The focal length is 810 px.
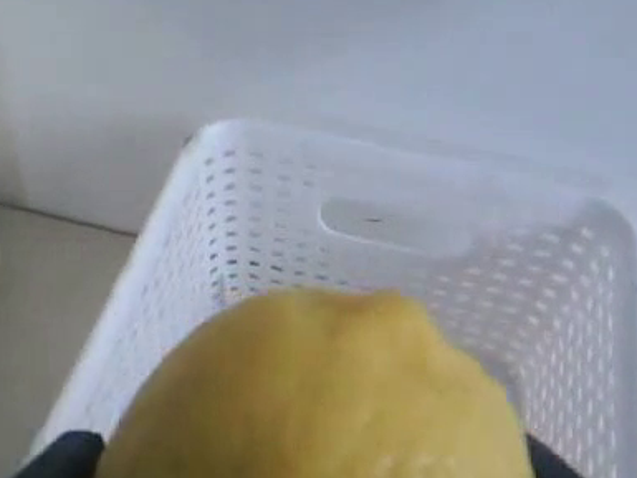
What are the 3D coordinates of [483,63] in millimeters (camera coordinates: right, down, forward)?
(49, -52, 245)

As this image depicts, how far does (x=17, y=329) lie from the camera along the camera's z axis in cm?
31.1

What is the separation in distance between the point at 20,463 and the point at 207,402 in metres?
0.22

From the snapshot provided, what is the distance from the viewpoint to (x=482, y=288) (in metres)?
0.30

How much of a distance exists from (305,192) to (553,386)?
0.351 feet

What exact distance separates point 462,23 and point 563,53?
3.0 cm

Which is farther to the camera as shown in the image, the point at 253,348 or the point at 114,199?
the point at 114,199

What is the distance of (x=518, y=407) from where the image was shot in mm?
306

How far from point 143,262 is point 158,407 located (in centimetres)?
14.6

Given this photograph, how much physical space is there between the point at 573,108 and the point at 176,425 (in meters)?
0.20

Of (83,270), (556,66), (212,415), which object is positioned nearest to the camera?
(212,415)

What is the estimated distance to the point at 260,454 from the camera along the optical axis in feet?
0.26

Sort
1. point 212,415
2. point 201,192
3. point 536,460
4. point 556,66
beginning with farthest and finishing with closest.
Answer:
point 201,192 > point 556,66 > point 536,460 > point 212,415

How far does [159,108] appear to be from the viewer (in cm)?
29.1

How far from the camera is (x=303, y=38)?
0.25 m

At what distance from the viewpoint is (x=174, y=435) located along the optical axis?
3.35 inches

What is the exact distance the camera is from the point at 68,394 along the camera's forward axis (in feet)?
0.65

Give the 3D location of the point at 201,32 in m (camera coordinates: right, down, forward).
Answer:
(-0.038, -0.066, 0.262)

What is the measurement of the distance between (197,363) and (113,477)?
0.02 m

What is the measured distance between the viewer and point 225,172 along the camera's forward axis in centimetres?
28.1

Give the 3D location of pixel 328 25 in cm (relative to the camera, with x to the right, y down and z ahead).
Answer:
(0.3, -6.4, 24.8)

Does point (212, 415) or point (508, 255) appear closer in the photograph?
point (212, 415)

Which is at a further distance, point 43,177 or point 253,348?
point 43,177
